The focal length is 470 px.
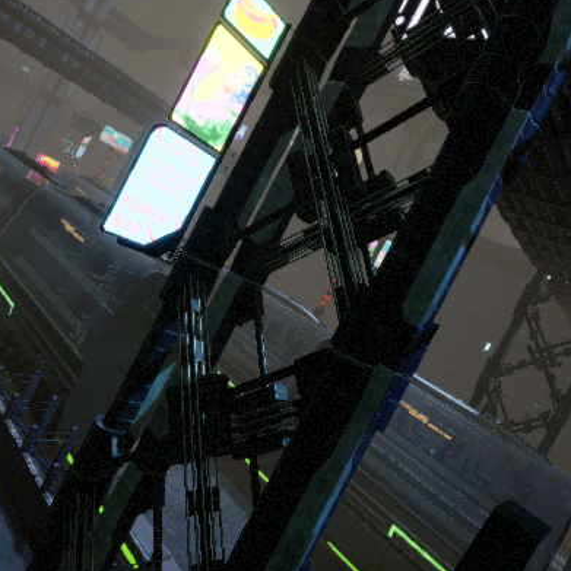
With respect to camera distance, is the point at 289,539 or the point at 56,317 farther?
the point at 56,317

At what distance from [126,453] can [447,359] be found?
27.3 m

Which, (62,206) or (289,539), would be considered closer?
(289,539)

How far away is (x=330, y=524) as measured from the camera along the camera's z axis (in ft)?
45.4

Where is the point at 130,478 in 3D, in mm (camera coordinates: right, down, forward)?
(-2117, 2652, 6707)

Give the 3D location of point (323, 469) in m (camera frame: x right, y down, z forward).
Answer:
(0.37, 1.74, 4.48)

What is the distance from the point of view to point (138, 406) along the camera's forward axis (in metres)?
6.11

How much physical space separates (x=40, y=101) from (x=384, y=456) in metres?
50.2

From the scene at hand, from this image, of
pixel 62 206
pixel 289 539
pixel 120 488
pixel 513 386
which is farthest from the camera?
pixel 513 386

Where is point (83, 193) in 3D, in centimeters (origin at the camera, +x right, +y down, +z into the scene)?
(-1203, -560, 2883)

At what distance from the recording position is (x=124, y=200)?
202 inches

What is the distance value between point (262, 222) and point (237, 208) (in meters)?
0.66

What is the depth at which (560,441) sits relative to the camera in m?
25.4

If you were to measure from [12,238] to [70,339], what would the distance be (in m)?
5.64

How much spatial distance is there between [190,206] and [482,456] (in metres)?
11.9

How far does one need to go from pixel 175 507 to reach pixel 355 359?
1151 centimetres

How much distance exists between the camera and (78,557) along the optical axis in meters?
5.81

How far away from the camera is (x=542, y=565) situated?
34.1ft

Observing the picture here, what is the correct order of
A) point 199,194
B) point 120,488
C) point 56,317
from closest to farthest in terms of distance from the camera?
1. point 199,194
2. point 120,488
3. point 56,317

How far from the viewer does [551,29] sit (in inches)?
165

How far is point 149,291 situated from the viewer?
11620mm

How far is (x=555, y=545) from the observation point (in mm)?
10582

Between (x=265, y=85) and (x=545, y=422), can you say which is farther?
(x=265, y=85)
